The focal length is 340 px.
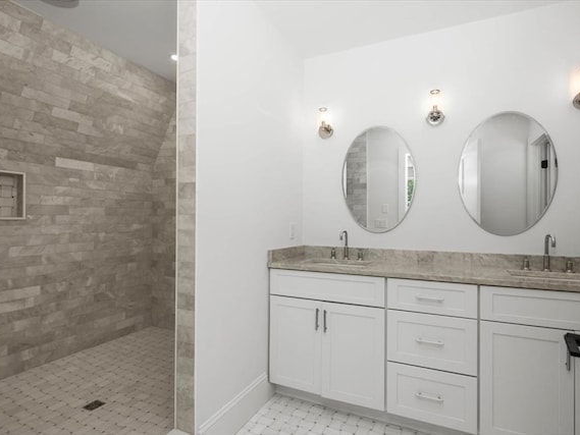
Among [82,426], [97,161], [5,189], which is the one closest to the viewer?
[82,426]

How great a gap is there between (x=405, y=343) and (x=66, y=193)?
3.02 meters

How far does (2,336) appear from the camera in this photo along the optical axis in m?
2.61

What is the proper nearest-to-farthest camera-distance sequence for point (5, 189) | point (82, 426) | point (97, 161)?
1. point (82, 426)
2. point (5, 189)
3. point (97, 161)

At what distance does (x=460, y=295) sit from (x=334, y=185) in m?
1.34

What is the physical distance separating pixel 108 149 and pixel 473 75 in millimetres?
3191

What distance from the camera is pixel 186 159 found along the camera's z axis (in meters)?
1.79

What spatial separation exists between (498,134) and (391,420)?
80.2 inches

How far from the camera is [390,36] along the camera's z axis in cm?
260

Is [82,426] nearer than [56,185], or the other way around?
[82,426]

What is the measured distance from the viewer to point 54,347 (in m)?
2.94

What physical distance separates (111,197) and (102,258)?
0.62m

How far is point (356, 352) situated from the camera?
6.97 feet

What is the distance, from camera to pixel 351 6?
7.38 feet

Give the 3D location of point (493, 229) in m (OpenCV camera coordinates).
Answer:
(1.42, 0.08, 2.32)

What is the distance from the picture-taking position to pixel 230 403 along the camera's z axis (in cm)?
201

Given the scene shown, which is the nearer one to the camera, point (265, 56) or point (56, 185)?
point (265, 56)

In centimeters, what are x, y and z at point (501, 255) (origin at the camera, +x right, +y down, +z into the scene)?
(146, 26, 229)

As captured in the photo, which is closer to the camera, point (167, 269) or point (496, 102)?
point (496, 102)

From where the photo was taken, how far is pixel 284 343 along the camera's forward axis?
236 centimetres

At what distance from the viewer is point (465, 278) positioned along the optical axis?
1.85m

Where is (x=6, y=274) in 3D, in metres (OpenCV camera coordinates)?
(-2.16, 0.44, 2.63)

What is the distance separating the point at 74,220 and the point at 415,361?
303 centimetres
